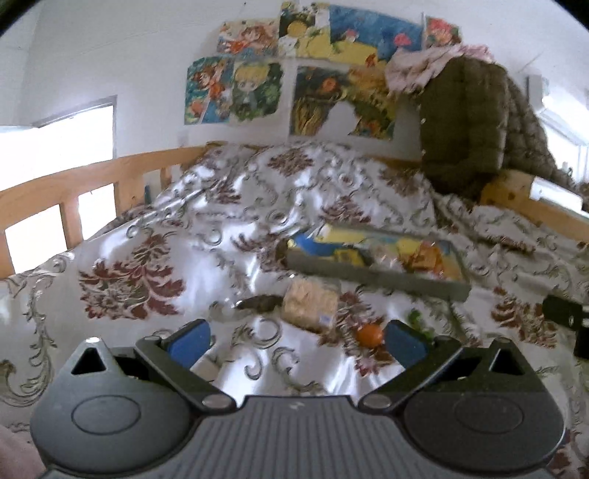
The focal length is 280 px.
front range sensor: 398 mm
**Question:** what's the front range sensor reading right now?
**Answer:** the front range sensor reads 398 mm.

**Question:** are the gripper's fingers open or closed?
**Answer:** open, with a gap between them

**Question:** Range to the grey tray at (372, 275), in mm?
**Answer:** 470

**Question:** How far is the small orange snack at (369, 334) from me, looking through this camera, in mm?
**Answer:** 348

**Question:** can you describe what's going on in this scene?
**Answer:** a gripper with two dark fingers is reaching over a surface covered in shiny white fabric with a dark red floral pattern. a few small items lie on the fabric, near a shallow tray holding some more things. there's a wooden rail on the left and a white wall behind.

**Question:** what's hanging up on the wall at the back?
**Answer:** a group of colourful pictures or posters.

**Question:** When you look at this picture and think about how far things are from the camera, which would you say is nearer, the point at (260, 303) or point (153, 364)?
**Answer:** point (153, 364)

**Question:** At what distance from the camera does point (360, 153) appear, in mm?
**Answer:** 1002

